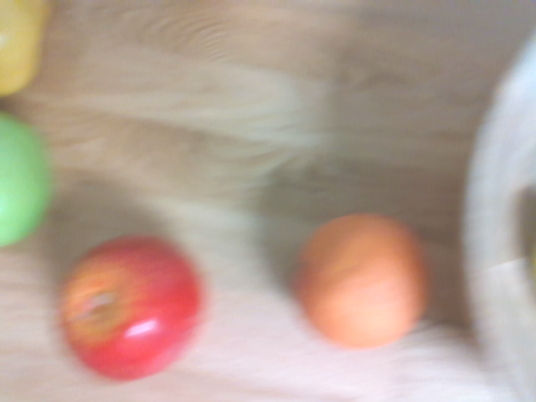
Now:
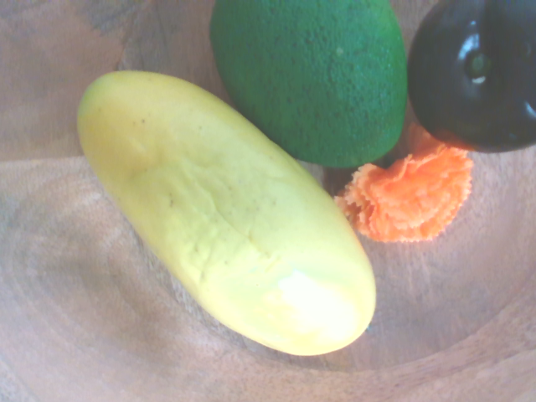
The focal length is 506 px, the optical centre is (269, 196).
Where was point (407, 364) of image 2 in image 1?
out of view
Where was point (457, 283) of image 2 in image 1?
out of view
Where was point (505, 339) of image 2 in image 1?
out of view
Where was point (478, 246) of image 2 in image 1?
out of view
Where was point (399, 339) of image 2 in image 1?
out of view
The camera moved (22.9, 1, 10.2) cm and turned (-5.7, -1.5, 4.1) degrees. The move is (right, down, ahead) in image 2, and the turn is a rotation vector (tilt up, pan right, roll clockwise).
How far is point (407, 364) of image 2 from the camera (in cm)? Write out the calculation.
In image 1: out of view, so can't triangulate
Depth ≈ 23.7 cm
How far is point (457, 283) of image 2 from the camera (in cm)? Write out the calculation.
In image 1: out of view, so can't triangulate
Depth ≈ 23.6 cm
